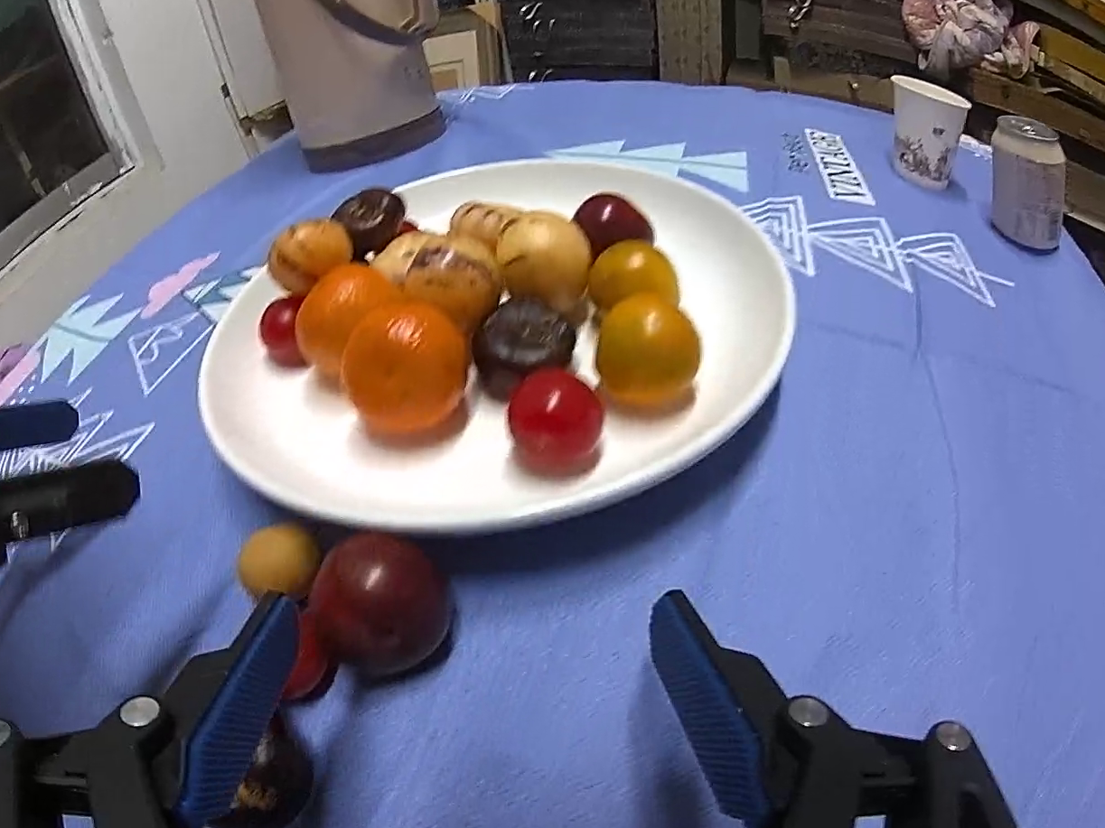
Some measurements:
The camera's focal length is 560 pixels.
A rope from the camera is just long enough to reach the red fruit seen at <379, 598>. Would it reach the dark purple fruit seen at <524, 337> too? no
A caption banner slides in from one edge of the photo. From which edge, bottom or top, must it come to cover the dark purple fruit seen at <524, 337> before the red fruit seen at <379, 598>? top
